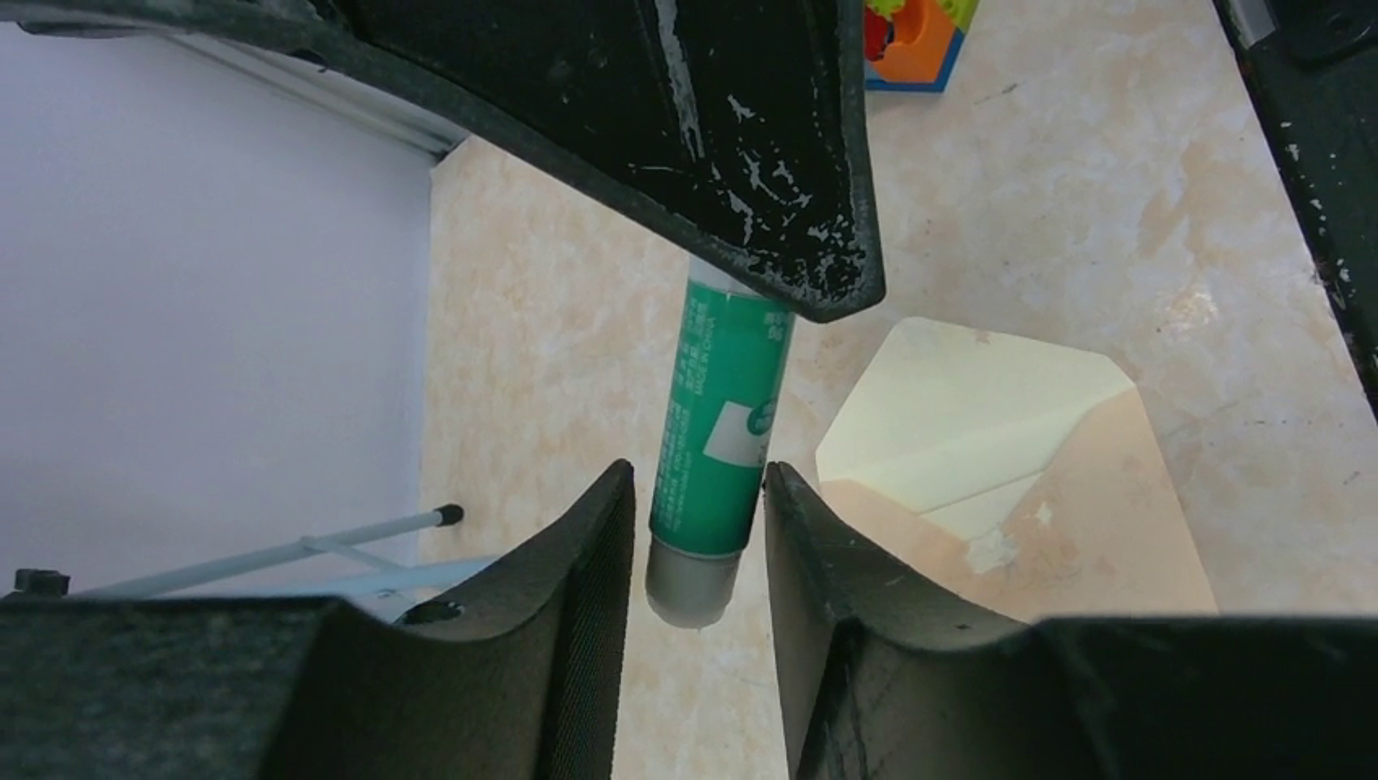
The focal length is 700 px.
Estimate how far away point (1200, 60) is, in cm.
30.0
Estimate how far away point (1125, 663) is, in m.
0.033
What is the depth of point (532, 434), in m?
0.594
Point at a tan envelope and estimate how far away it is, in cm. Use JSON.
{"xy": [992, 470], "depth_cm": 32.9}
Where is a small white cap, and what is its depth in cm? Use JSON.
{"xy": [691, 580], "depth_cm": 12.7}
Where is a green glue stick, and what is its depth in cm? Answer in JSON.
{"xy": [733, 325], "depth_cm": 11.3}
